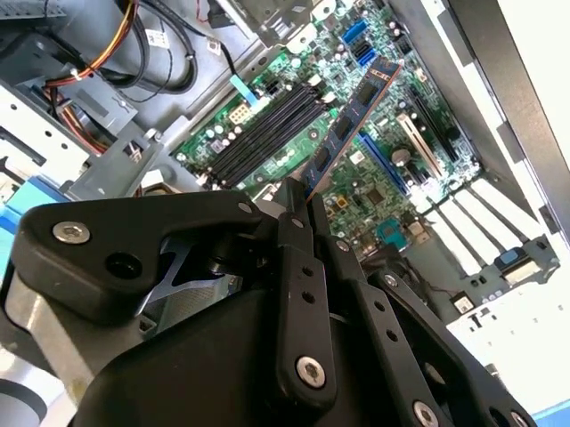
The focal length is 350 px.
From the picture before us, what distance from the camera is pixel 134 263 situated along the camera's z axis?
0.235 feet

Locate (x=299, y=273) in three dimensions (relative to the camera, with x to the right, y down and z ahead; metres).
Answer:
(0.004, 0.015, 0.088)

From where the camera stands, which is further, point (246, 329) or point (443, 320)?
point (443, 320)

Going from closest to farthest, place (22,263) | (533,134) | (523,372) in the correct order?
(22,263), (533,134), (523,372)

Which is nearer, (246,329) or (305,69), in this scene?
(246,329)

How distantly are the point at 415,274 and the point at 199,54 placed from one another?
293 mm

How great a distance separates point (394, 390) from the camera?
0.214 feet

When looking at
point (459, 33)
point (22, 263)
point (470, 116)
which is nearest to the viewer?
point (22, 263)

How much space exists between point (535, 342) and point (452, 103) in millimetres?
477

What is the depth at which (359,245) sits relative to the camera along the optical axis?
43.6 cm

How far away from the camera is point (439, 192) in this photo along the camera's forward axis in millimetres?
407

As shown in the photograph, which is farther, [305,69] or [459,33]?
[305,69]

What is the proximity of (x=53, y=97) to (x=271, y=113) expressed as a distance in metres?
0.185

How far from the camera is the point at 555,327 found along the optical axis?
568mm

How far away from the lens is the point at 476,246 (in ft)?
1.126

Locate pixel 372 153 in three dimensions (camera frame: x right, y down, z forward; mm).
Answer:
(92, -62, 367)

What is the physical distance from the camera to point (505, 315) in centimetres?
54.4

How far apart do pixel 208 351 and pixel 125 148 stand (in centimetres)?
29.0

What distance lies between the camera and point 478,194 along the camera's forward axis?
387 millimetres

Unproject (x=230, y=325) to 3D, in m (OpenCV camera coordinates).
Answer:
(-0.011, 0.023, 0.072)

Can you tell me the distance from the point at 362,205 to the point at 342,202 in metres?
0.026

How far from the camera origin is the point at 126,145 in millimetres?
315

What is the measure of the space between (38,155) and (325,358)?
218mm
